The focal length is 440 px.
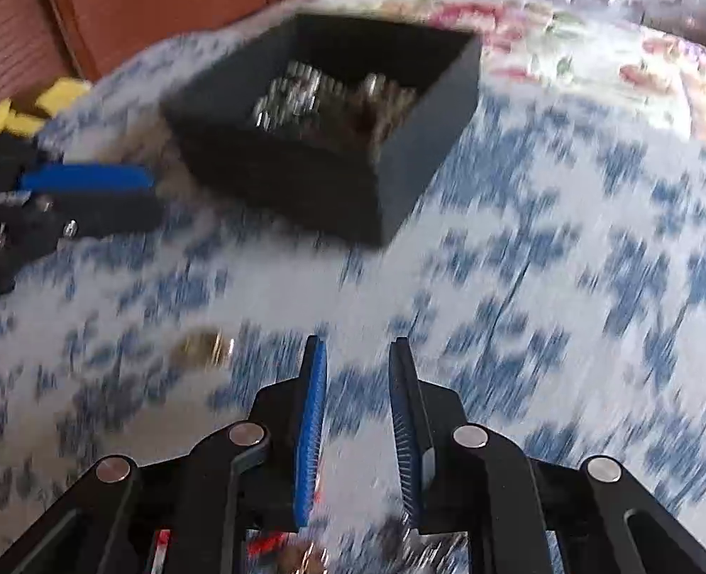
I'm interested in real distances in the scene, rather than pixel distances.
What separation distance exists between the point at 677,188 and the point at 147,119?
37.0cm

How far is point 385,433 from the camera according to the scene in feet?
0.490

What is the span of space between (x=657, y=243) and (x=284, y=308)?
0.596 feet

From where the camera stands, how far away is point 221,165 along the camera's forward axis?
0.674ft

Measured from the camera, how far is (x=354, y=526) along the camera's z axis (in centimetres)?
13.1

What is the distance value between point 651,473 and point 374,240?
150 mm

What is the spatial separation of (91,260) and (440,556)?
0.727 ft

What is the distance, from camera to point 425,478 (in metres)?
0.075

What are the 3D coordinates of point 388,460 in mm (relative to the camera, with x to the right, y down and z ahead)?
(12, 61, 143)

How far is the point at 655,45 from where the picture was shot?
2.760 ft

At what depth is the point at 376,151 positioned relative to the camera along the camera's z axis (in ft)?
0.486

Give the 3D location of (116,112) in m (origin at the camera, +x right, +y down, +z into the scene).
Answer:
(-0.205, -0.145, 0.314)

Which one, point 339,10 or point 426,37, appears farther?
point 339,10

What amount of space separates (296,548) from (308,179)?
0.141 meters

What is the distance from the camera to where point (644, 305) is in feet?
0.530

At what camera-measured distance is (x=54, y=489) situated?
14.1 cm

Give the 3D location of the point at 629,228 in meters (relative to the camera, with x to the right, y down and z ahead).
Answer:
(0.138, -0.026, 0.186)

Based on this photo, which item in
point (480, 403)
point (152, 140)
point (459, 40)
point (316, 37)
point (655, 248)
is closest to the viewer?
point (480, 403)

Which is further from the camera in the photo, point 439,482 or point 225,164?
point 225,164

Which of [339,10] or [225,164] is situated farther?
[339,10]

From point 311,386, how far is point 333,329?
77mm

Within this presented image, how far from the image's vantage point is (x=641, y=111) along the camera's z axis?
683mm

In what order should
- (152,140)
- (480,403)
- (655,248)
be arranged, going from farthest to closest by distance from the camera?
(152,140), (655,248), (480,403)
